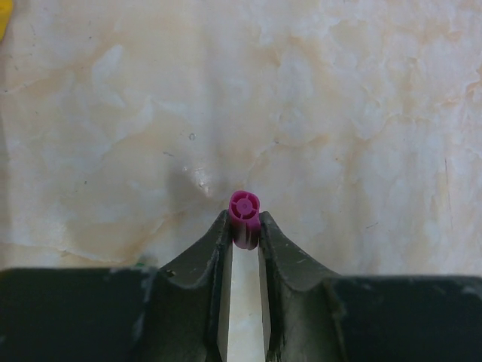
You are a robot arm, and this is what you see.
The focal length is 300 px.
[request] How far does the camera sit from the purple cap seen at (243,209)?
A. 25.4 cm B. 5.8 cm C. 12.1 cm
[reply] C.
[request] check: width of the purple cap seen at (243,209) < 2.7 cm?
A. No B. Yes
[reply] B.
